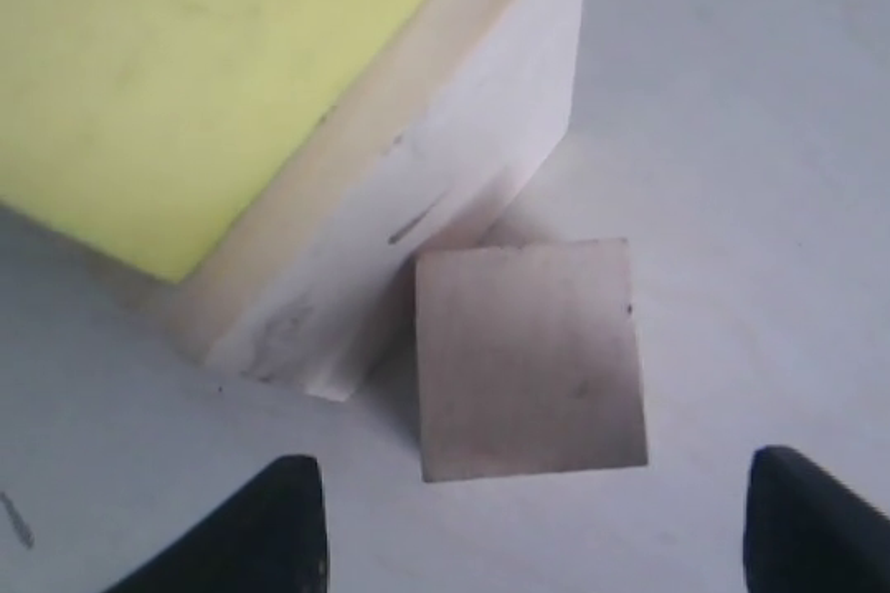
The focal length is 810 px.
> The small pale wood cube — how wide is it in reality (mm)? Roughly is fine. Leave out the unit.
37
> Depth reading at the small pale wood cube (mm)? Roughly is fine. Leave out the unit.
139
